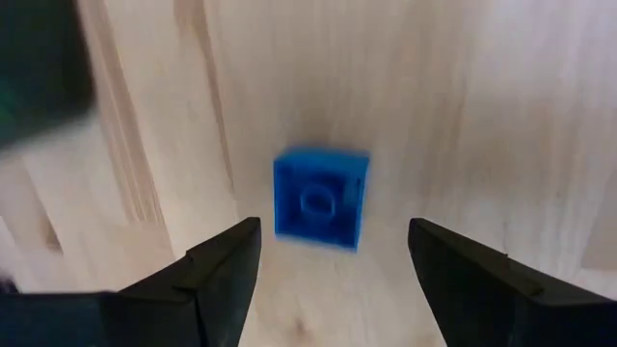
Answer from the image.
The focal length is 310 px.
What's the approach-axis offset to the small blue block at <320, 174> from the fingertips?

0.009 meters

